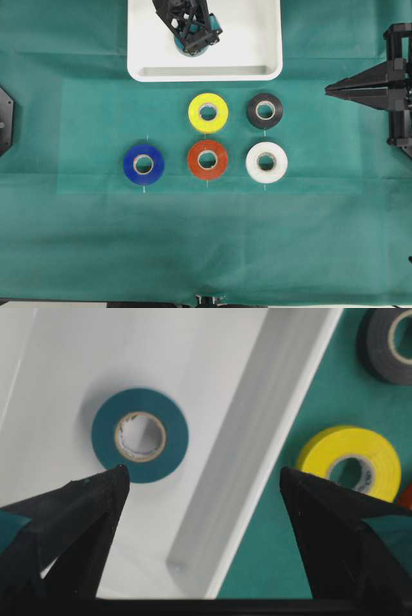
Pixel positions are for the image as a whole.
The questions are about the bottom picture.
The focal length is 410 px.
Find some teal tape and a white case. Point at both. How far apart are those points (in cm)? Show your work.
Teal tape: pixel (172, 440), depth ≈ 29.8 cm
White case: pixel (257, 468), depth ≈ 29.2 cm
Offset across the image ≈ 6.5 cm
Depth offset = 29.8 − 29.2 = 0.6 cm
Straight-line distance = √(offset across the image² + depth offset²) = √(6.5² + 0.6²) = 6.5 cm
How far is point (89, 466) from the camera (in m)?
0.316
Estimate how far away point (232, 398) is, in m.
0.312
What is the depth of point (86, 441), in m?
0.312
